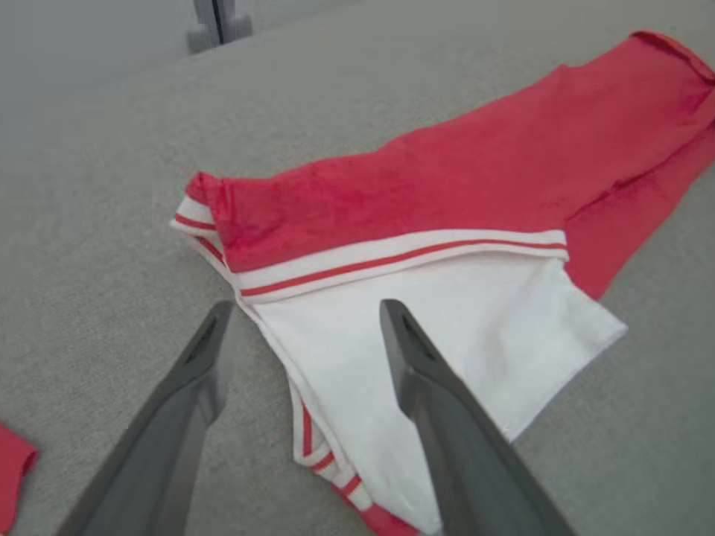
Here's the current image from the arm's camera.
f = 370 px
[request] Estimate depth: the spot at pixel (109, 255). Answer in inches. Roughly is fine.
[reply] approximately 8 inches
[request] how far apart the spot at pixel (199, 373) and the spot at pixel (337, 375)
Answer in inches. Roughly is fine.
[reply] approximately 4 inches
[request] Let me know the depth of the spot at pixel (391, 259). Answer in inches. Roughly is fine.
[reply] approximately 7 inches
[request] Measure how far the spot at pixel (391, 259) and the spot at pixel (281, 455) are from each other. Answer in inches. Roughly is fine.
[reply] approximately 4 inches
